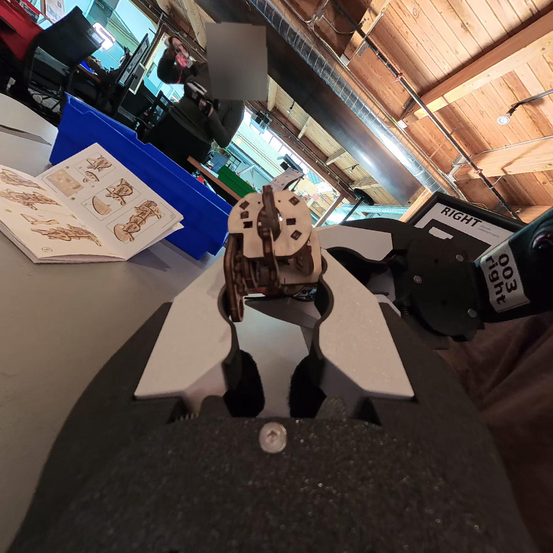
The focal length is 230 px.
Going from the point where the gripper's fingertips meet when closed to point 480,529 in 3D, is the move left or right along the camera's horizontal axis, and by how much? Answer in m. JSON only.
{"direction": "right", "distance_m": 0.034}

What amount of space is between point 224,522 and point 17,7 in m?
2.966

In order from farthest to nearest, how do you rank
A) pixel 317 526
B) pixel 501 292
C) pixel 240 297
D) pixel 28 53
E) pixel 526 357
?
pixel 28 53 > pixel 526 357 > pixel 501 292 > pixel 240 297 > pixel 317 526

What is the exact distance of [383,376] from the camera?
0.066 metres

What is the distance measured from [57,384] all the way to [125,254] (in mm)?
179

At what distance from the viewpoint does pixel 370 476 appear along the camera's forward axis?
4.4 centimetres

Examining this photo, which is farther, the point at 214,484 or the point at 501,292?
the point at 501,292

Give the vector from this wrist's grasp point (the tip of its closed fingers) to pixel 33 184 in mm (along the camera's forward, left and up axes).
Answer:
(119, 284, 93)

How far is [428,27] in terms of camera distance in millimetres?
2601

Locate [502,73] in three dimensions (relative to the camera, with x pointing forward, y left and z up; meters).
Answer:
(2.132, -2.076, 1.862)

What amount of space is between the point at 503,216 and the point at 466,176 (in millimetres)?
4044

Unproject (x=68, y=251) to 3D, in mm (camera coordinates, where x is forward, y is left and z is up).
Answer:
(213, 192, 23)

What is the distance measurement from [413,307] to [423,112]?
4.110m

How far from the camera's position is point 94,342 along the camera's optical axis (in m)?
0.169

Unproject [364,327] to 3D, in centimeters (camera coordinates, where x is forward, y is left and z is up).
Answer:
(8.2, -3.1, -1.8)

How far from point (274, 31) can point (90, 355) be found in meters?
4.754

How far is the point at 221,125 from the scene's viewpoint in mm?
1539

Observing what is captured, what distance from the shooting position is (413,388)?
0.063 metres

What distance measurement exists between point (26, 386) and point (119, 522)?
138mm

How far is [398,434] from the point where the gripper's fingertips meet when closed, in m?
0.115

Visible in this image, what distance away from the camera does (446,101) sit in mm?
2750

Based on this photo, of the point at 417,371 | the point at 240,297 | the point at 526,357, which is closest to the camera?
the point at 417,371

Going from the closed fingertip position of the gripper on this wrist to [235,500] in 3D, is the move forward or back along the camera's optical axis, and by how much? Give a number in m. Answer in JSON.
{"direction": "back", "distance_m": 0.111}

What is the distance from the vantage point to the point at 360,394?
6.3 centimetres

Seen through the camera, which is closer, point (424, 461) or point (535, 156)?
point (424, 461)

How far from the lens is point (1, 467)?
0.319ft

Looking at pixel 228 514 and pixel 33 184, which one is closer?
pixel 228 514
